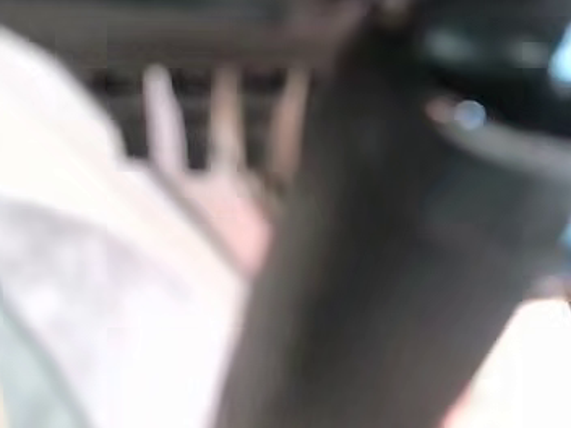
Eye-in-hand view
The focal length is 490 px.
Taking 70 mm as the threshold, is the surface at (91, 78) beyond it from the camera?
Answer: Yep.
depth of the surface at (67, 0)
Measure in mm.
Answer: Around 52 mm.
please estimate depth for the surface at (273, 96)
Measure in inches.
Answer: Around 4.6 in.
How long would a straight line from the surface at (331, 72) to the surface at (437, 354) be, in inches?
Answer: Around 1.5 in.
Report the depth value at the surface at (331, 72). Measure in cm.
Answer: Around 6.4 cm.
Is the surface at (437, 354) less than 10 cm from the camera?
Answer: Yep.
